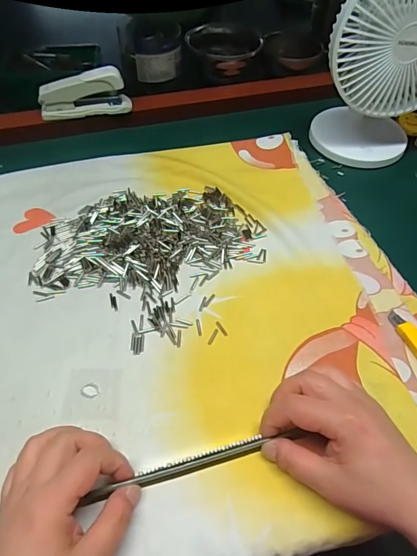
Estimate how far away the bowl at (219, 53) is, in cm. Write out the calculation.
Edges: (184, 39), (263, 40)
Real size ≈ 13.2 cm
Size in the image = √((263 − 184)² + (40 − 39)²) = 79 px
Focal length ≈ 380 px
Distance = focal length × real size ÷ size in the image = 380 × 13.2 ÷ 79 = 63.5 cm
